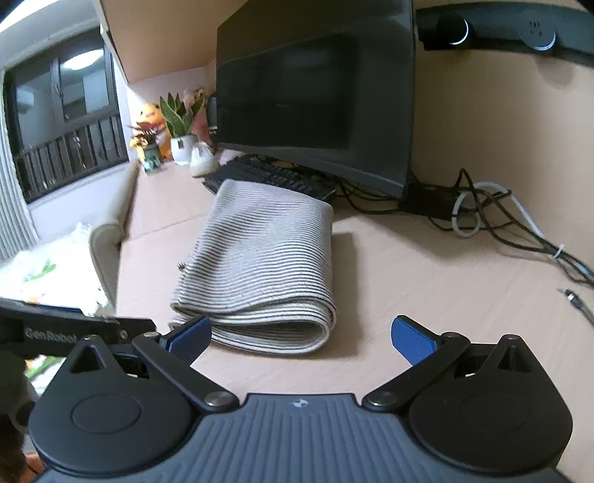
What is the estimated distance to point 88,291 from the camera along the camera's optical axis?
2.701 feet

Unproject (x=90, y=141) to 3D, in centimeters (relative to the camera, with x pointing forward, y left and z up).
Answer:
(191.1, 200.8, 107.5)

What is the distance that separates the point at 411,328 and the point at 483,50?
0.454 meters

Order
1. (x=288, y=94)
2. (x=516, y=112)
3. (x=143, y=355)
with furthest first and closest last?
(x=288, y=94) → (x=516, y=112) → (x=143, y=355)

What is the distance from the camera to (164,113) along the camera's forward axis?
3.747 ft

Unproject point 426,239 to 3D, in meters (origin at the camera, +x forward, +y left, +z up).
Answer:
(0.388, -0.183, 0.024)

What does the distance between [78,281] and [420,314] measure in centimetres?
123.8

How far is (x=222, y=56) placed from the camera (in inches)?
26.06

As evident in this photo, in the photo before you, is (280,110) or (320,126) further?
(280,110)

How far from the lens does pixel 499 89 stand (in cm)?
29.4

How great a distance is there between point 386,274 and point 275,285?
15.3 centimetres

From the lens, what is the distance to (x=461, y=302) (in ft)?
0.881

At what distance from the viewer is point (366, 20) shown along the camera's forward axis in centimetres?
25.1

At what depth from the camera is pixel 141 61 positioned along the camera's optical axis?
1002 millimetres

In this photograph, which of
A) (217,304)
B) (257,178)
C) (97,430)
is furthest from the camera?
(257,178)

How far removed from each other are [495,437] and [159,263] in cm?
43.4

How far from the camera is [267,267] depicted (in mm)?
247

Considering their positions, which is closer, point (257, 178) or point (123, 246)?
point (123, 246)

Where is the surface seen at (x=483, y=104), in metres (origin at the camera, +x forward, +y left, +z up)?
(0.331, -0.287, 0.241)

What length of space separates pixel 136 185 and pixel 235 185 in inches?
33.53

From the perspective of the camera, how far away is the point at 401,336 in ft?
0.393

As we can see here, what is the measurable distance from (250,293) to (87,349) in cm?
16.9
